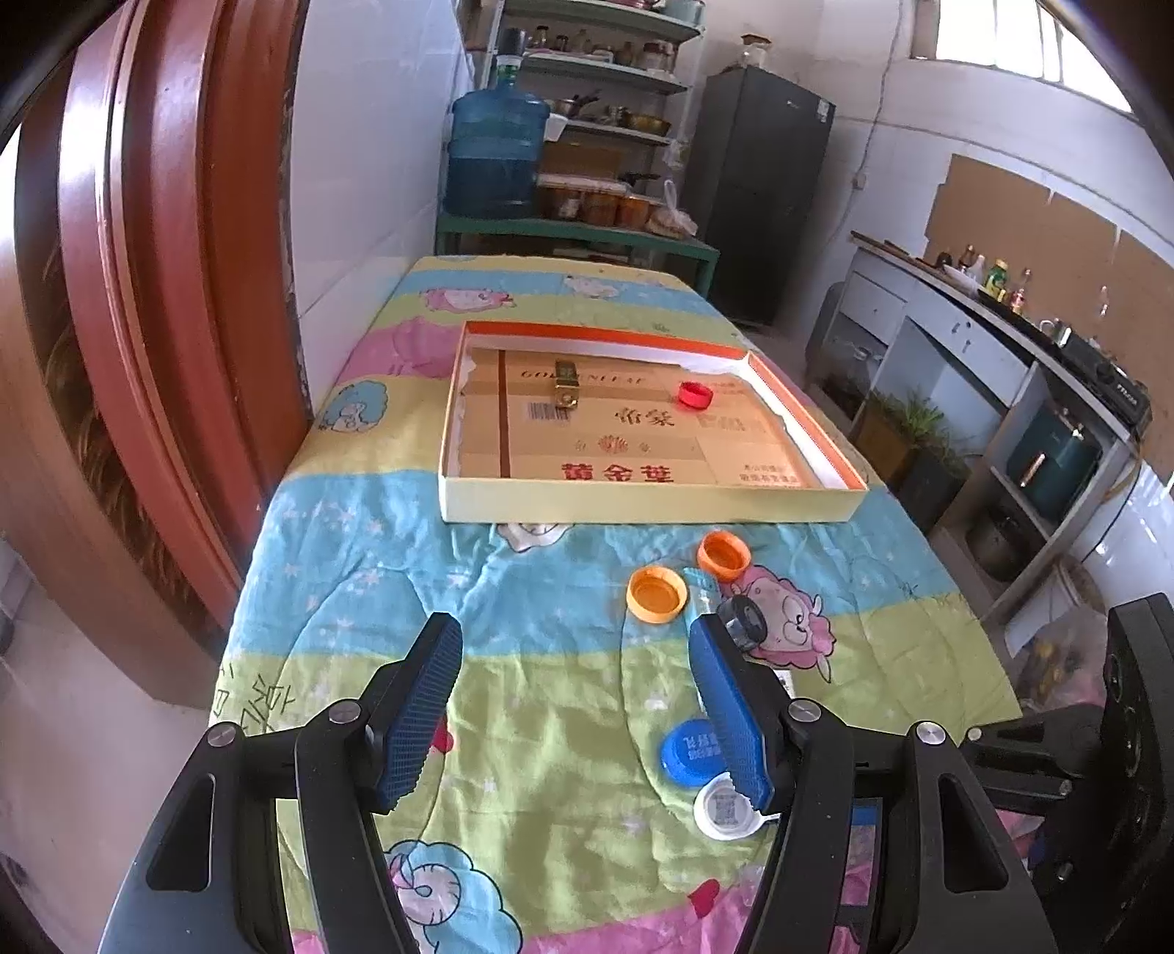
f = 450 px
Q1. With y measured upward from the image's bottom edge, is the y of the orange cap seen at 658,594 greater than the y of the blue cap seen at 690,759?
A1. Yes.

Q2. With +z pointing forward from the camera, does the blue cap seen at 690,759 have the lesser z coordinate compared with the red cap seen at 695,395?
A2. Yes.

Q3. If you swept your eyes up from the bottom edge of the picture, which of the blue cap seen at 690,759 or the orange cap seen at 658,594 would you come to first?
A3. The blue cap.

